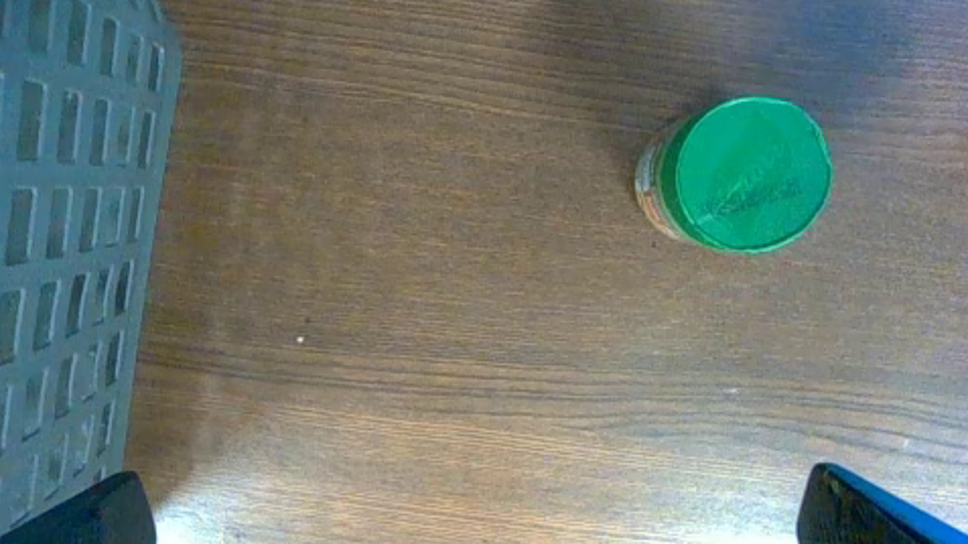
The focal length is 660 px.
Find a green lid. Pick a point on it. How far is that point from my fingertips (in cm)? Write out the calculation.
Where the fingertips would meet: pixel (475, 507), depth ≈ 9.5 cm
Green lid: pixel (747, 159), depth ≈ 27.6 cm
Ahead = object depth - fingertip depth = 27.6 - 9.5 = 18.1 cm
Right of the fingertips ≈ 11.3 cm
Down from the fingertips ≈ -8.2 cm
Straight-line distance = √(ahead² + right² + down²) = √(18.1² + 11.3² + (-8.2)²) = 22.9 cm
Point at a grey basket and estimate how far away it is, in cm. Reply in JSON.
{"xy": [7, 55], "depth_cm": 20.9}
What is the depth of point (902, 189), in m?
0.358
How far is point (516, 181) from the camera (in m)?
0.362
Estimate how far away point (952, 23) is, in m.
0.348
